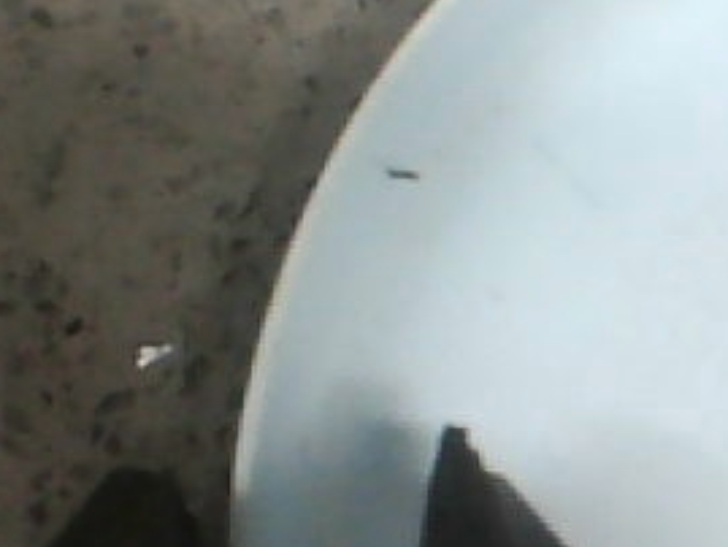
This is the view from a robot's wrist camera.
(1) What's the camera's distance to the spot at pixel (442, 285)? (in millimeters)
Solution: The depth is 144 mm.
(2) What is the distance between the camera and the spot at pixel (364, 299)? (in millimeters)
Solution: The depth is 138 mm.
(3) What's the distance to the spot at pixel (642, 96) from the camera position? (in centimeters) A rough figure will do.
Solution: Estimated at 15 cm.
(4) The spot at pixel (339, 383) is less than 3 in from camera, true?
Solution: no
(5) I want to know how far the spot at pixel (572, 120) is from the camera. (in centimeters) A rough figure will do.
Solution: Depth: 15 cm.
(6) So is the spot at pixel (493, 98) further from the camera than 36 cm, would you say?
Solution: no
